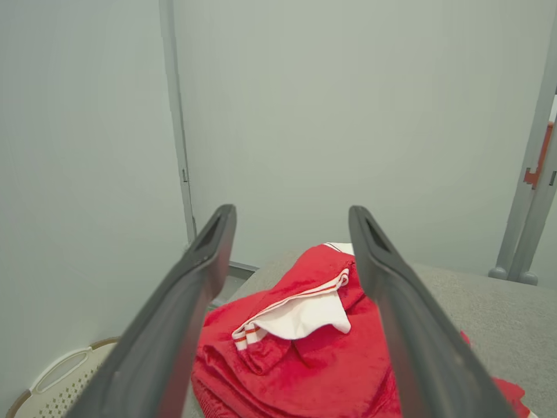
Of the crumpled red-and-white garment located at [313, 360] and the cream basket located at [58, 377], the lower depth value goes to the crumpled red-and-white garment.
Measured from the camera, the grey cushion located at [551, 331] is thirty-three centimetres away.
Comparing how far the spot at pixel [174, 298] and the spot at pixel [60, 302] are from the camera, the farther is the spot at pixel [60, 302].
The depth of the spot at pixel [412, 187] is seventy-three centimetres.
